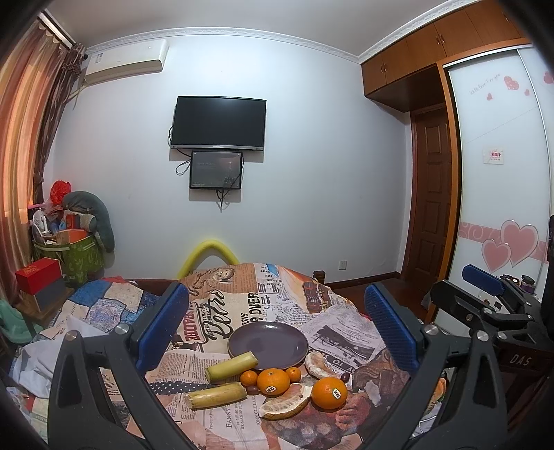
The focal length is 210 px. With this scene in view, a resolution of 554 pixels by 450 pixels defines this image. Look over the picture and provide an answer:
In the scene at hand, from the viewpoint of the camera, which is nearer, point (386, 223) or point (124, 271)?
point (124, 271)

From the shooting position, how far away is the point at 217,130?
146.0cm

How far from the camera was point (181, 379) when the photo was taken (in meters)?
0.303

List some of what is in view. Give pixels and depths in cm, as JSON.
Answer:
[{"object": "newspaper-print cloth", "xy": [243, 307], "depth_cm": 67.2}, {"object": "dark purple plate", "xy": [268, 343], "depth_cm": 47.9}, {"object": "yellow foam tube", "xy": [211, 245], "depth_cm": 162.2}]

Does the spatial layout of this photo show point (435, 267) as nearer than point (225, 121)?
No

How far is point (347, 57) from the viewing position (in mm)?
1691

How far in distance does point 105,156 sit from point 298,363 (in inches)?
76.30

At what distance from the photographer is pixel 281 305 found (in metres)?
0.715

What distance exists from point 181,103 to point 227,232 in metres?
1.107

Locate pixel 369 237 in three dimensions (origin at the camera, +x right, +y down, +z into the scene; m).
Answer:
(0.974, 0.156, 2.114)

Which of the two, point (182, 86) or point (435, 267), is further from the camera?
point (435, 267)

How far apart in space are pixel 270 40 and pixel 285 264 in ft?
7.088

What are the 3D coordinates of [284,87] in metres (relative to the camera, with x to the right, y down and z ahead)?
(0.055, -1.205, 1.611)

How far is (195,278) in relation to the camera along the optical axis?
3.039 ft

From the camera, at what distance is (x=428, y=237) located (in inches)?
72.74

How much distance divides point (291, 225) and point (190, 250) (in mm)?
877

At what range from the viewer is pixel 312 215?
1.872 m

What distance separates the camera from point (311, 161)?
70.42 inches
